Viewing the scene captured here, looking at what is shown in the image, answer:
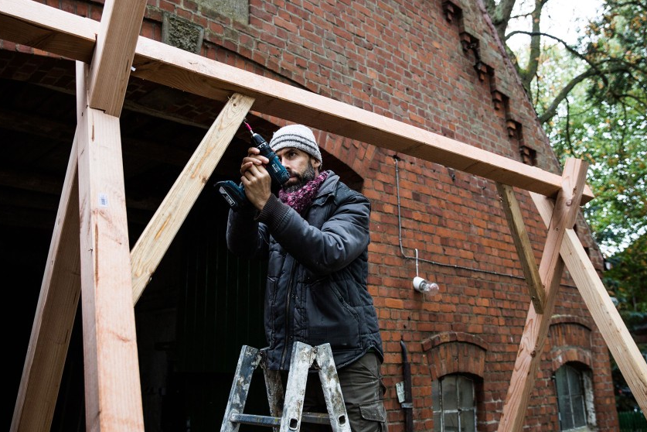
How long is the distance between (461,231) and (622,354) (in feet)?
7.02

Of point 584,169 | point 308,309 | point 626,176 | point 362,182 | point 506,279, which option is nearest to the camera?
point 308,309

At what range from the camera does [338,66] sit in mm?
4782

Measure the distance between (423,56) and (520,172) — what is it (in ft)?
8.07

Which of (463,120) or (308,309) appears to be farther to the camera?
(463,120)

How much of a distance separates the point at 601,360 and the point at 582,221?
1676 mm

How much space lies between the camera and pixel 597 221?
77.0 feet

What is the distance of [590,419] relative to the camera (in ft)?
22.3

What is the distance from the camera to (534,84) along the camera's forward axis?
1959 cm

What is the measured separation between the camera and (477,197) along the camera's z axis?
5.78 m

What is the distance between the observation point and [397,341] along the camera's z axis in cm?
450

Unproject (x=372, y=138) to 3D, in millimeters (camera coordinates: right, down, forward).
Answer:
(250, -394, 2888)

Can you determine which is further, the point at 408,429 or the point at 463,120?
the point at 463,120

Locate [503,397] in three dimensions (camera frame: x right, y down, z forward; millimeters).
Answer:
(1693, 1706, 5470)

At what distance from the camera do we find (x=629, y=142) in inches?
799

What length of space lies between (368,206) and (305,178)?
34cm

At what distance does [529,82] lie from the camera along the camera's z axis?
11071 millimetres

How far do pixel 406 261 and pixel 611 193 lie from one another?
1411 cm

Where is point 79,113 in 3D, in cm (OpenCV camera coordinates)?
(-88, -37, 201)

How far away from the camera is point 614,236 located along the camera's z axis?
18.6 m

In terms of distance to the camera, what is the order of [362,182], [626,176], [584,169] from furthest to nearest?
1. [626,176]
2. [362,182]
3. [584,169]

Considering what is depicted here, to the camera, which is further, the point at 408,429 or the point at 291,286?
the point at 408,429

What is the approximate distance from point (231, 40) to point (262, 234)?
5.74 ft
